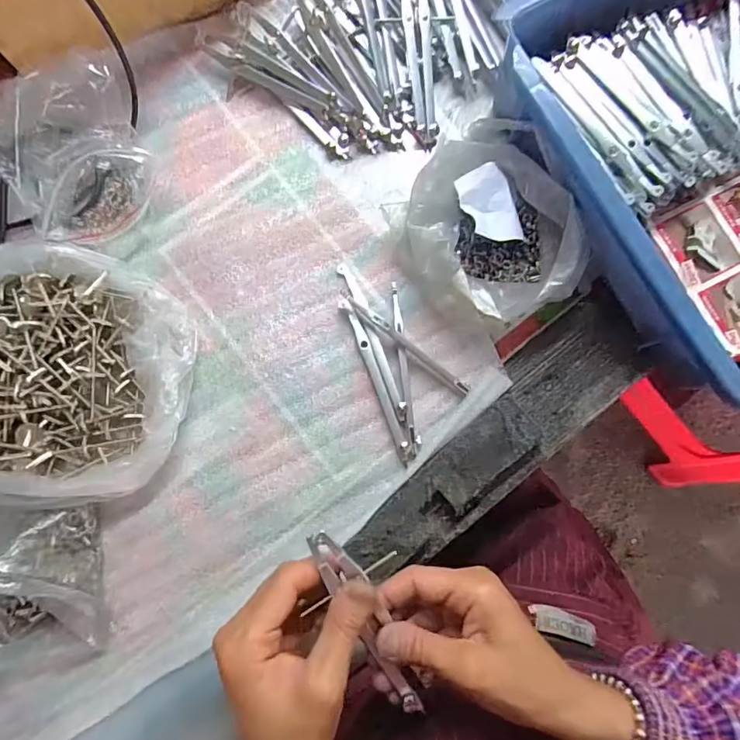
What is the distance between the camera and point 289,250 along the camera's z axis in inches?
14.55

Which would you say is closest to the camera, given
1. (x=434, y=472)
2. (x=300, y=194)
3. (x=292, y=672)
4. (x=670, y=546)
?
(x=292, y=672)

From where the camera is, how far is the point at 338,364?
361 mm

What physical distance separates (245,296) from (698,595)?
3.276 ft

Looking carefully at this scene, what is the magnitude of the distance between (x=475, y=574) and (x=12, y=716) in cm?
31.8

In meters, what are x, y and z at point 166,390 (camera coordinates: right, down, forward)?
(-0.137, 0.014, 0.332)

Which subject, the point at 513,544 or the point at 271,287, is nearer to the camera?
the point at 271,287

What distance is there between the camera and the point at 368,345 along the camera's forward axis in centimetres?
35.9

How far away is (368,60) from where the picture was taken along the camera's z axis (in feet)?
1.21

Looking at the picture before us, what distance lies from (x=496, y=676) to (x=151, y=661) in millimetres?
230

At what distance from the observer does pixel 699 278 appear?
0.37 m

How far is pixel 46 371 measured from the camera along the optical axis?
0.33 metres

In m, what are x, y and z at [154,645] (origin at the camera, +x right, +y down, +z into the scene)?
(-0.146, 0.187, 0.335)

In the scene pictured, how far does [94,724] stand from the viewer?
32.7 cm

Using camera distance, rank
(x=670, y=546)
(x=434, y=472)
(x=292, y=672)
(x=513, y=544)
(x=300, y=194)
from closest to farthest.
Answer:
(x=292, y=672)
(x=434, y=472)
(x=300, y=194)
(x=513, y=544)
(x=670, y=546)

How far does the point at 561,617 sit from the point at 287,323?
0.33 m

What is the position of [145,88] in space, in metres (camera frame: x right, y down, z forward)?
(-0.170, -0.213, 0.376)

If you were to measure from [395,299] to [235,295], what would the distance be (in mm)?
118

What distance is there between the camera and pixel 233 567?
0.34 m

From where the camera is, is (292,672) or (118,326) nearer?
(292,672)

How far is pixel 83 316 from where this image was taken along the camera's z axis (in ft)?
1.11

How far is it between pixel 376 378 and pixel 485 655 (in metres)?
0.18

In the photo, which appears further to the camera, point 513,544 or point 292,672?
point 513,544
